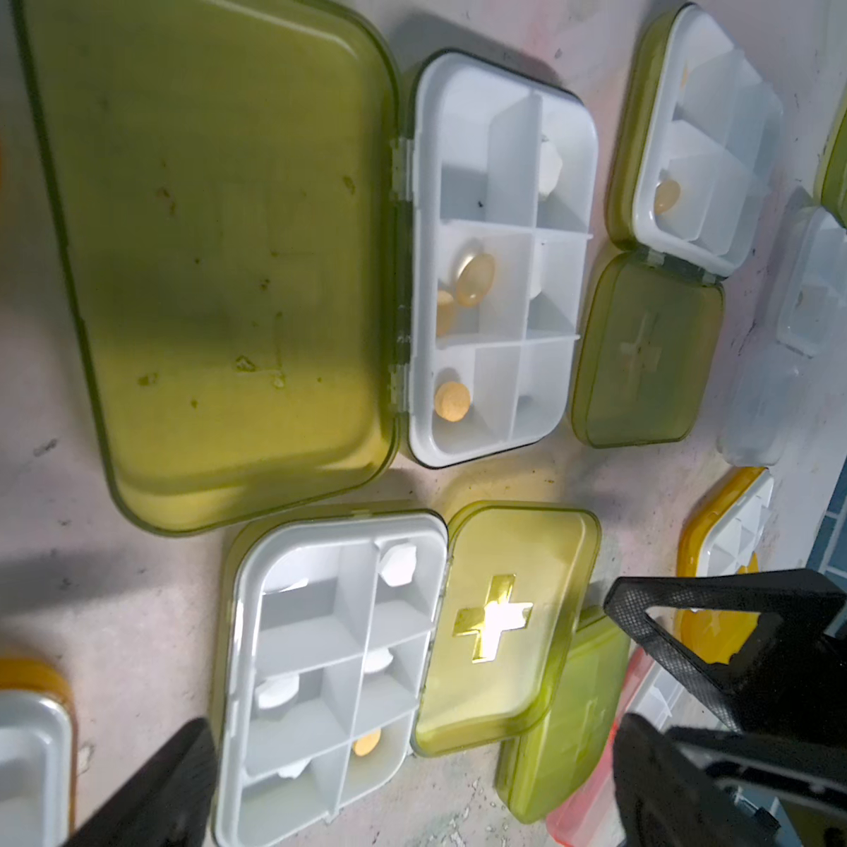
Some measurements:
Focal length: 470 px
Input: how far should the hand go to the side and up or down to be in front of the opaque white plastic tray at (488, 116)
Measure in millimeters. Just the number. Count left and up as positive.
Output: [-18, 105]
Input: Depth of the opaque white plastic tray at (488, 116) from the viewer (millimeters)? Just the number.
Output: 116
